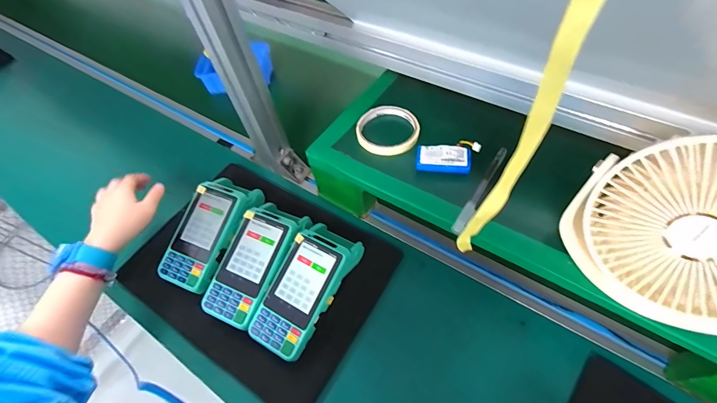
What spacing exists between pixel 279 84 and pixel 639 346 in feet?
2.447

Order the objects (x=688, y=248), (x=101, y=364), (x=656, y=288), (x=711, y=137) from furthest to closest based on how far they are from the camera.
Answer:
(x=101, y=364) > (x=656, y=288) > (x=688, y=248) > (x=711, y=137)

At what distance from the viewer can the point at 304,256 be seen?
1.430 ft

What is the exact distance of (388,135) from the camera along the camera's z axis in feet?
1.629

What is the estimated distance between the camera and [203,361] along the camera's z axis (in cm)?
44.4

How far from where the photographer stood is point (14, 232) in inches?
30.12

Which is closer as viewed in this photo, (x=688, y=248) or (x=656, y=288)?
(x=688, y=248)

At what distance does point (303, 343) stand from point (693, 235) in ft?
1.267

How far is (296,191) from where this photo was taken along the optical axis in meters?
0.557

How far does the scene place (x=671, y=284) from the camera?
27.0 cm

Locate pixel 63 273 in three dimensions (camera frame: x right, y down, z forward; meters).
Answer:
(-0.337, 0.082, 0.391)

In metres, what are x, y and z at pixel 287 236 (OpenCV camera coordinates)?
(-0.094, 0.046, 0.446)

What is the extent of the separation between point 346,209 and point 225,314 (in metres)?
0.227

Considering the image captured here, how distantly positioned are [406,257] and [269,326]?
0.207 meters

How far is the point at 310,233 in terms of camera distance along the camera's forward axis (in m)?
0.446

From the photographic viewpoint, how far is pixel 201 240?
47.7cm

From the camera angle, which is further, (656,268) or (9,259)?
(9,259)

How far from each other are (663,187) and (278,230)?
0.398 metres

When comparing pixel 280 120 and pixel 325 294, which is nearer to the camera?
pixel 325 294

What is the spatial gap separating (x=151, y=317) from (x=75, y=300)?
0.104 metres

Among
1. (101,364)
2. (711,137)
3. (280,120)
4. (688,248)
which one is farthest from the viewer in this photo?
(101,364)

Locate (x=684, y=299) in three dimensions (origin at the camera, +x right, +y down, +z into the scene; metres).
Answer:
(0.266, 0.080, 0.268)

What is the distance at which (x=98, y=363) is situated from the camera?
41.28 inches
